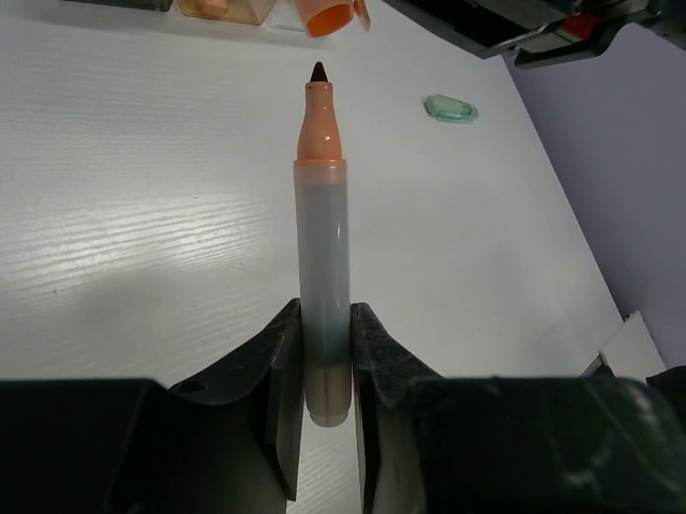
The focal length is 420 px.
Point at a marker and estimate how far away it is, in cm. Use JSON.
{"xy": [319, 174], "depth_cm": 10.6}
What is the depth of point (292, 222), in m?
0.31
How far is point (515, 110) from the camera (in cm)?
63.8
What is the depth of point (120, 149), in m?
0.25
